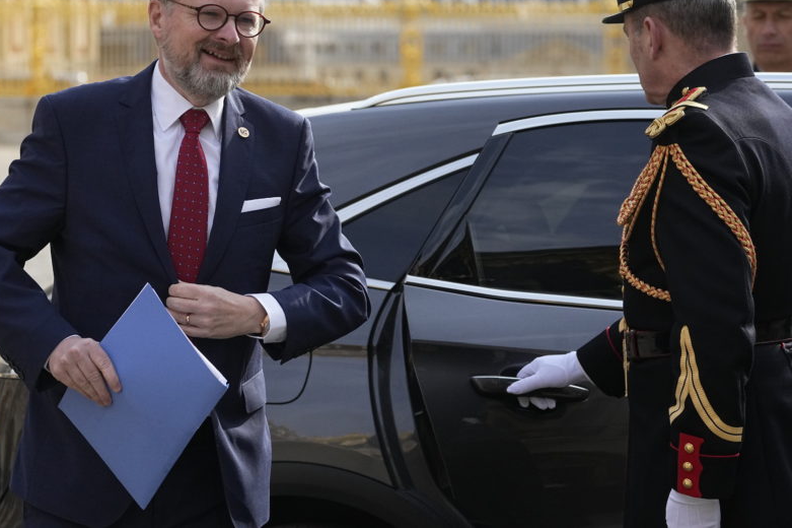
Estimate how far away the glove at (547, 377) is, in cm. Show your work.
Edges: (519, 403), (576, 354)
Physical size ≈ 13.0 cm
Apparent size = √((576 − 519)² + (403 − 354)²) = 75 px
Focal length ≈ 3710 px
Depth = focal length × physical size / apparent size = 3710 × 13.0 / 75 = 643.1 cm
